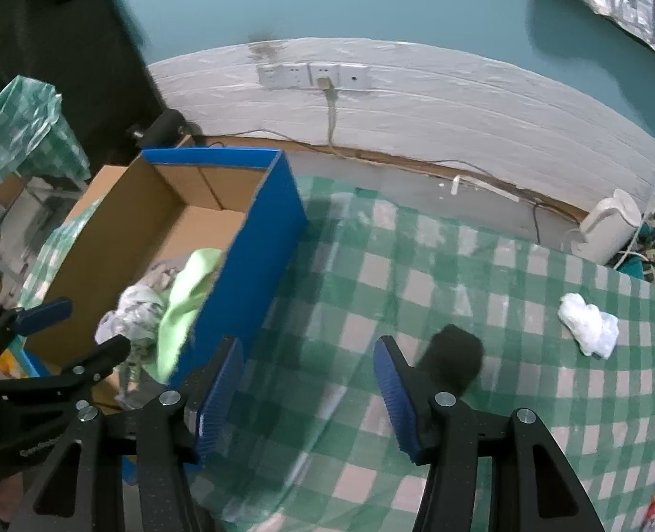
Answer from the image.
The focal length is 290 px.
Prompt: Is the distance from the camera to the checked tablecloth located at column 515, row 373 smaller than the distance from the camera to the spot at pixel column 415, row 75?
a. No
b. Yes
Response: b.

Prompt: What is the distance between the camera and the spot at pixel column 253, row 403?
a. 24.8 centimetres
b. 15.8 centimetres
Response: a.

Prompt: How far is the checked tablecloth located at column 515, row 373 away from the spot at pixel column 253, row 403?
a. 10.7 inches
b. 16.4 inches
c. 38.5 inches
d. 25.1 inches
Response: a.

